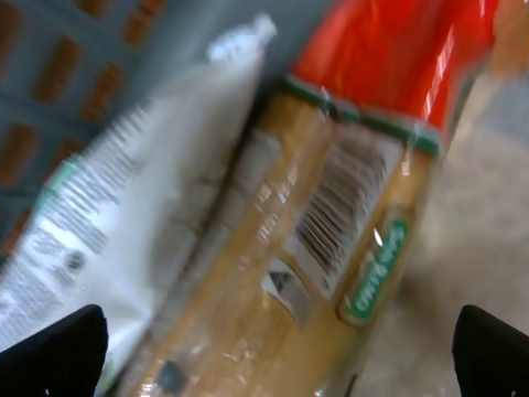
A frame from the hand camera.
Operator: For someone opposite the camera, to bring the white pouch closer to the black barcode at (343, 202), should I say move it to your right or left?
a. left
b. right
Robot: a
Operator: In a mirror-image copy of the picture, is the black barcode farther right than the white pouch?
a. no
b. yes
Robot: a
